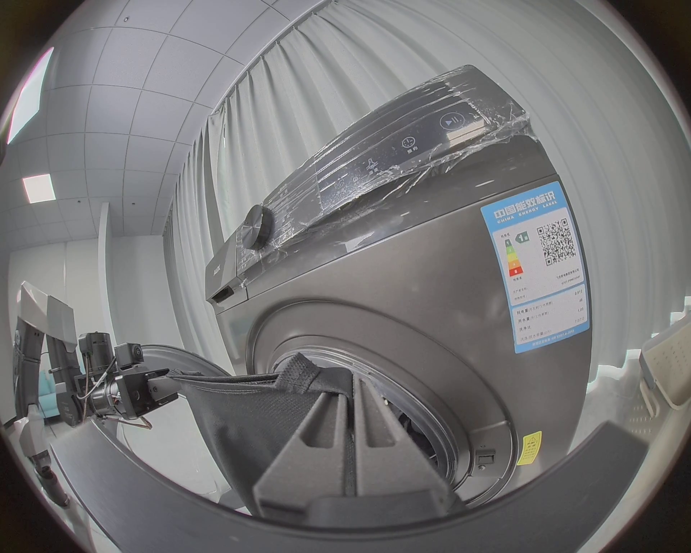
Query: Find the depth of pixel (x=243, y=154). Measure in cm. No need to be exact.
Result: Around 103 cm
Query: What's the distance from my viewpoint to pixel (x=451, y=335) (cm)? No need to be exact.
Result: Around 13 cm
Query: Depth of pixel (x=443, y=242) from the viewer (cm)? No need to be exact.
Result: Around 13 cm
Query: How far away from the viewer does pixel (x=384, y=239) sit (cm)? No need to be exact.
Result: Around 15 cm
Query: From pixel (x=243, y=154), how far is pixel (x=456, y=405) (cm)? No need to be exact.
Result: Around 153 cm
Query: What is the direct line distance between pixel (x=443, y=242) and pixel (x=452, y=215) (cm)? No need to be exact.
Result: Around 2 cm
